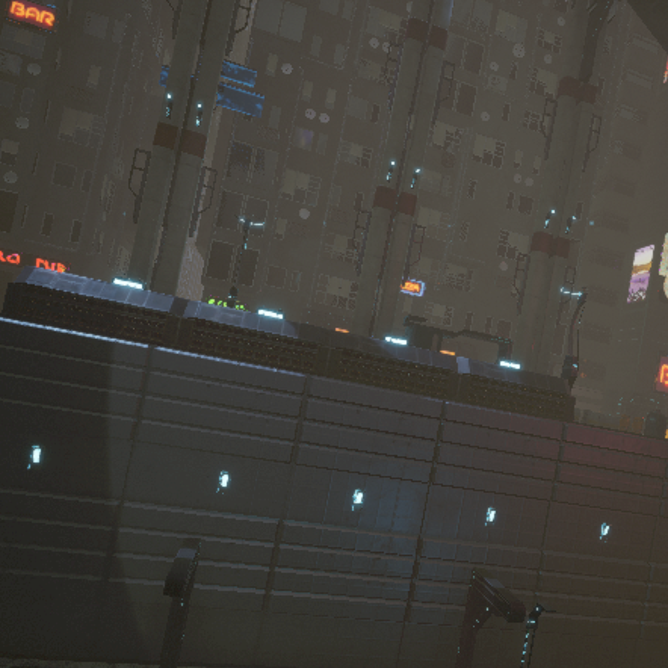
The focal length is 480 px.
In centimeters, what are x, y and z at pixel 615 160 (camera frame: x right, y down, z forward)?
(2250, -1362, 3757)

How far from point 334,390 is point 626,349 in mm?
26822

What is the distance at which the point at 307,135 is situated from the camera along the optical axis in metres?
32.5

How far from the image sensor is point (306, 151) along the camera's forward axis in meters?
32.2

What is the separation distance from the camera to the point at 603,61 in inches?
1337

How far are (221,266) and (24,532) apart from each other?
54.4 feet

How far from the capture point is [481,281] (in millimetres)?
33069

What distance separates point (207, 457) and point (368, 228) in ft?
45.1

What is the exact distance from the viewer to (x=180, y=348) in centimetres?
1972

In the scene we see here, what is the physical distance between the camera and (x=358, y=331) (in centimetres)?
2468

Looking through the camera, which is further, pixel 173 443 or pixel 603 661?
pixel 603 661

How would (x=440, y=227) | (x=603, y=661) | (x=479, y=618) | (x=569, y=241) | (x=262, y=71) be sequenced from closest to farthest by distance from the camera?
1. (x=479, y=618)
2. (x=603, y=661)
3. (x=569, y=241)
4. (x=262, y=71)
5. (x=440, y=227)

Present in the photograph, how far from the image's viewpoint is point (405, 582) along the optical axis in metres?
19.6

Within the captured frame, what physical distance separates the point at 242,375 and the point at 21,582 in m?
10.7

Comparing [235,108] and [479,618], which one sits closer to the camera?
[479,618]

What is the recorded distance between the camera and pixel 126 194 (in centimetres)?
3332

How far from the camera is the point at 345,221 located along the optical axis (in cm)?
3180

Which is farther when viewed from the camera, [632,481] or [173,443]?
[632,481]

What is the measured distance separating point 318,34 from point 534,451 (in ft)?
94.8

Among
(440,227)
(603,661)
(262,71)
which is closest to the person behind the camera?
(603,661)

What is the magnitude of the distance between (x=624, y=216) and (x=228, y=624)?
3960 centimetres

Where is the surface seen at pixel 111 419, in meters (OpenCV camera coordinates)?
(-8.18, 3.29, 18.78)

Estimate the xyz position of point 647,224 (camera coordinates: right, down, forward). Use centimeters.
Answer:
(2429, -838, 3583)
